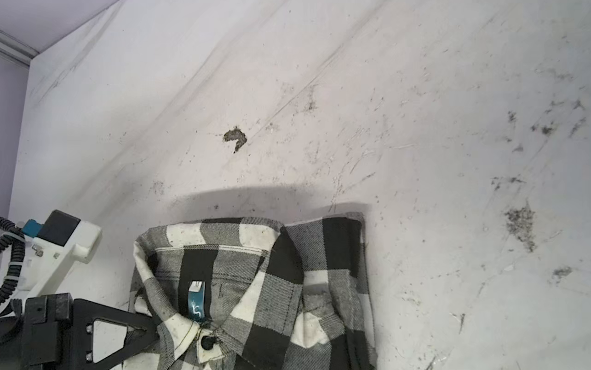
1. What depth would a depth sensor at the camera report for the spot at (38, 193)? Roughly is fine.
Looks like 49 cm.
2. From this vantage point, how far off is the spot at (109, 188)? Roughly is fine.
Maybe 41 cm.
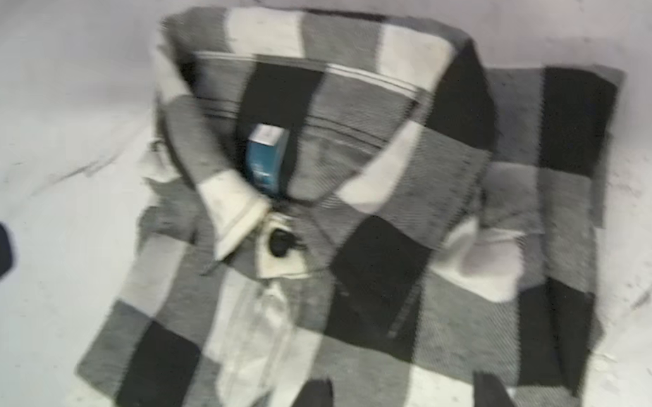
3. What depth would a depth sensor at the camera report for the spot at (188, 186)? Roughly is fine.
Looks like 24 cm.
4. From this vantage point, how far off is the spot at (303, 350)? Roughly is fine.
Maybe 21 cm.
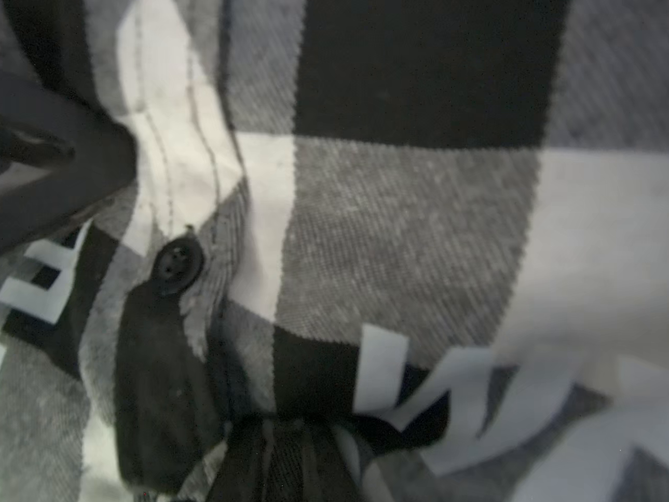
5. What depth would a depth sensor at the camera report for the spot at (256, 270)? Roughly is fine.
Looks like 9 cm.
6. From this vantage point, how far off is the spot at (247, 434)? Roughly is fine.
Maybe 8 cm.
